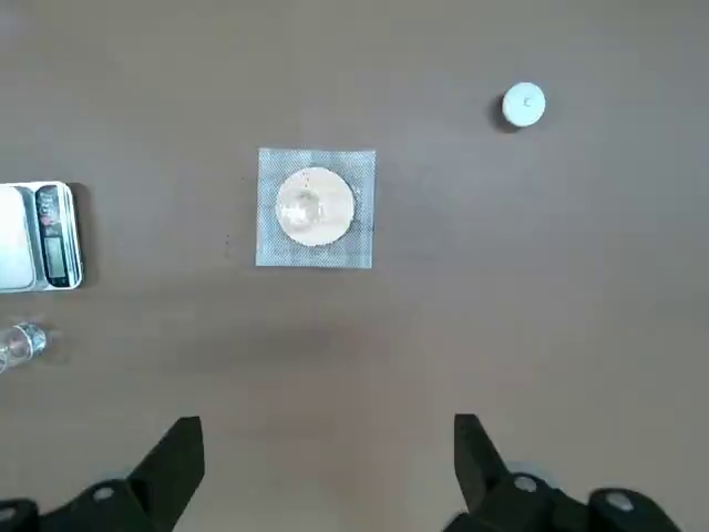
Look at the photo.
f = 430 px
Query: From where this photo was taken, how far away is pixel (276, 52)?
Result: 0.56 m
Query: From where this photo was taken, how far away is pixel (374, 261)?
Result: 0.59 m
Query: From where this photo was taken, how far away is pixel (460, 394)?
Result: 0.61 m
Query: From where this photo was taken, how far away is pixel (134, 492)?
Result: 0.10 m
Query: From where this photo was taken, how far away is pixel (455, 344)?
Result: 0.60 m
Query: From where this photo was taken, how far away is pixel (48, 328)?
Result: 0.62 m
